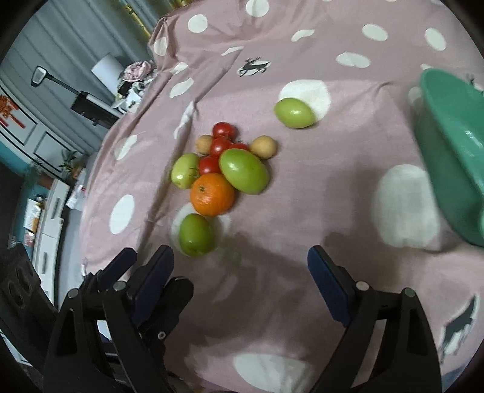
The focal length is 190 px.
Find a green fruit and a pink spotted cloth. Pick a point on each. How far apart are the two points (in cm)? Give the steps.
Green fruit: pixel (244, 171), depth: about 15.7 cm
Pink spotted cloth: pixel (350, 189), depth: about 14.1 cm
Offset across the image: about 9.3 cm
Depth offset = 15.7 - 14.1 = 1.6 cm
Distance = sqrt(offset across the image^2 + depth offset^2) = sqrt(9.3^2 + 1.6^2) = 9.4 cm
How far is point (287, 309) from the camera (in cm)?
12.2
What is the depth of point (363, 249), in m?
0.116
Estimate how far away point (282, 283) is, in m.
0.134
